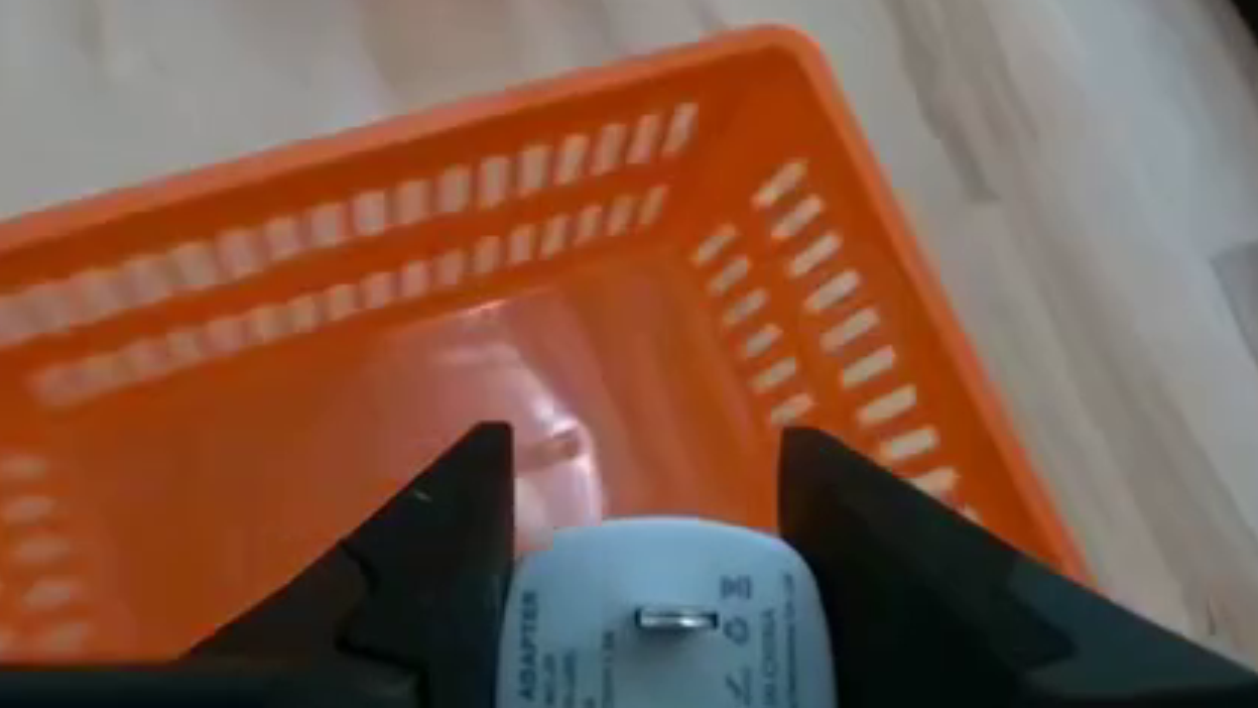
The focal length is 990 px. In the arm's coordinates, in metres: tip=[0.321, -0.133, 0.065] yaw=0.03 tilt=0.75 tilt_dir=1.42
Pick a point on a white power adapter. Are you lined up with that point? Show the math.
White power adapter: pixel (663, 658)
Where the gripper would land if it went straight down: (538, 556)
Offset right in the image ≈ -0.006 m (as if seen from straight overhead; perspective puts the point's pixel right of the landing spot)
Offset up in the image ≈ -0.021 m
Image right, in the arm's axes = (cos(yaw), sin(yaw)) = (cos(0.03), sin(0.03)) = (1.000, 0.030)
Image up, in the arm's axes = (-sin(yaw), cos(yaw)) = (-0.030, 1.000)
Move = offset right × image right + offset up × image up = -0.006 × (1.000, 0.030) + (-0.021) × (-0.030, 1.000) = (-0.005, -0.021) m
Target = tip + move = (0.321, -0.133) + (-0.005, -0.021) = (0.316, -0.154) m
Distance to move = √((-0.005)² + (-0.021)²) = 0.022 m
Lined up (within 0.02 m)? 0.022 ≥ 0.02, so no
